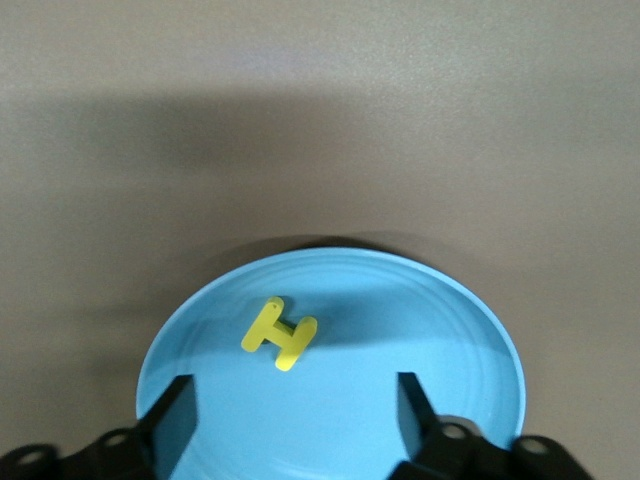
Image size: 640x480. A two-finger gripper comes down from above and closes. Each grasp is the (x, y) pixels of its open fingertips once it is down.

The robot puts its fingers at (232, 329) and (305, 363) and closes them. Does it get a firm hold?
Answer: Yes

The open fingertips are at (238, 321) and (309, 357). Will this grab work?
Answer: Yes

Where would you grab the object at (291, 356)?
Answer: [[238, 311], [314, 356]]

